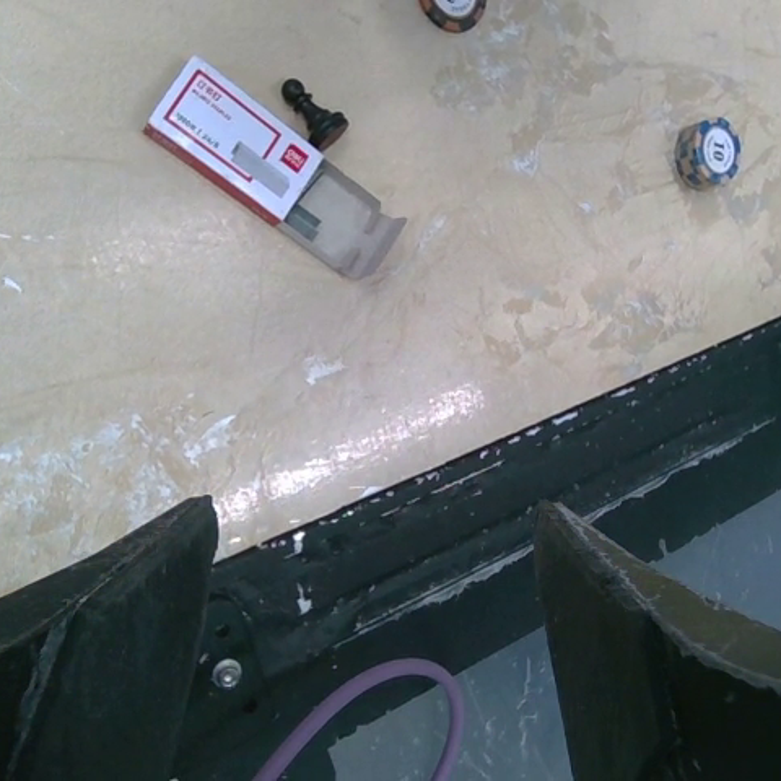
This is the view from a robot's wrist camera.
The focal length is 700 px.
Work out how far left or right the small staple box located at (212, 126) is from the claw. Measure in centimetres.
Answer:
left: 7.6 cm
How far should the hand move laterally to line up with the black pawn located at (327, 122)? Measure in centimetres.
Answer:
left: 3.0 cm
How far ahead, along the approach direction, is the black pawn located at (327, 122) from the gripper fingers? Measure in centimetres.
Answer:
22.0 cm
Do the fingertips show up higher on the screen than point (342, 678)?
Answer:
yep
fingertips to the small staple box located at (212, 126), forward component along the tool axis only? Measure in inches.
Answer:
7.9 in
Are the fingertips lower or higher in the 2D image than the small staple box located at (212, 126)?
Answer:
lower
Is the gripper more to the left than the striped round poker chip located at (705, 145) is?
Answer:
yep
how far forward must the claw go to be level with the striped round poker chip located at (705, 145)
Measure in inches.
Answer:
12.2 in
